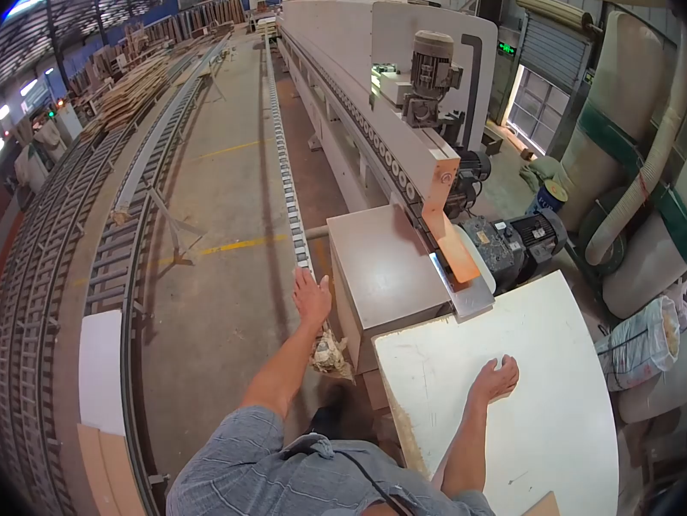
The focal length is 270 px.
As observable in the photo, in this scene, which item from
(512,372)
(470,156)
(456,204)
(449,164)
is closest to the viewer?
(512,372)

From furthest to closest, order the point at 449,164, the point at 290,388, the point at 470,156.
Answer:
1. the point at 470,156
2. the point at 449,164
3. the point at 290,388

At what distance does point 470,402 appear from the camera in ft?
1.757

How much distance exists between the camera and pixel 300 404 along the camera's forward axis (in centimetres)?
132.2

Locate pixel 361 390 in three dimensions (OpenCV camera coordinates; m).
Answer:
(0.099, 0.745, 1.359)

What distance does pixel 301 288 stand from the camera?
684 mm

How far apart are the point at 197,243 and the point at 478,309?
7.258ft

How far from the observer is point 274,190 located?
2488mm

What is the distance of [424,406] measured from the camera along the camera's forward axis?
1.848 ft

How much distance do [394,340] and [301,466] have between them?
0.464m

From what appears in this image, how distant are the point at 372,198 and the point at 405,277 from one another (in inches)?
26.39

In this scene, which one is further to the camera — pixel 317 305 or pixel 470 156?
pixel 470 156

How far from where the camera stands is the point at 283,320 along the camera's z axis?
157.0 centimetres

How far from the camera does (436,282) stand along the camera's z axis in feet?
2.394

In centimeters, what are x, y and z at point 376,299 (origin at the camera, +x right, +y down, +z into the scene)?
(8.8, 11.1, 70.9)

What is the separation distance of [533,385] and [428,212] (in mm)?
677

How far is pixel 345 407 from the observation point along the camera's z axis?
130.1 centimetres

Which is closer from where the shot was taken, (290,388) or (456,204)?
(290,388)

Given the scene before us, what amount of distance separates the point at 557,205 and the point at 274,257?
2.587 m

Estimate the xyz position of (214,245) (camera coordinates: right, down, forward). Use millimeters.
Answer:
(-1092, -99, 2061)

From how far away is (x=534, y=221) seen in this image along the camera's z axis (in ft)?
3.039

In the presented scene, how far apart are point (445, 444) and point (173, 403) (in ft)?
5.545
